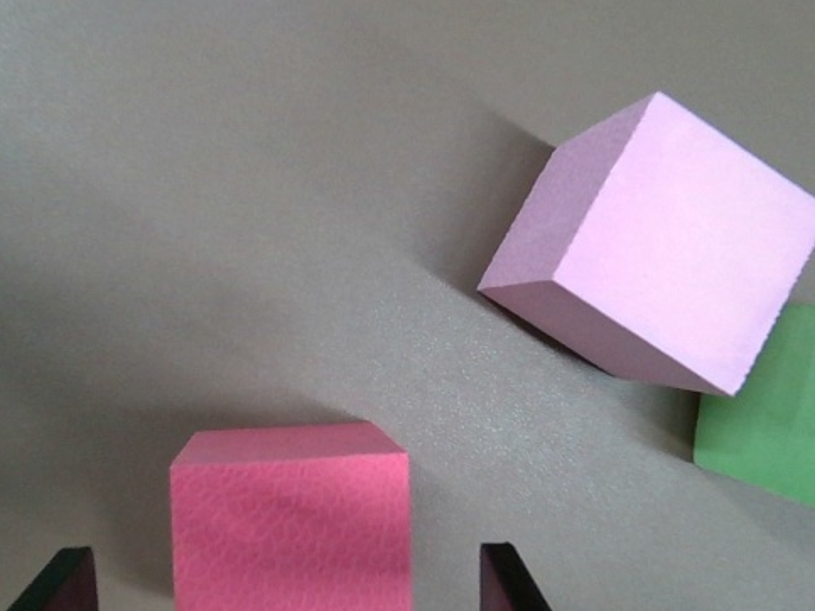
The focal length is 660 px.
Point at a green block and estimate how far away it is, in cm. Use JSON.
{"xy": [802, 414], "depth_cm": 19.1}
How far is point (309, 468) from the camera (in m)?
0.164
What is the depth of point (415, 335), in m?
0.228
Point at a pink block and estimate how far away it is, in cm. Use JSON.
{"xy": [658, 238], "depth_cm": 17.3}
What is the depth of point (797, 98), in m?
0.246
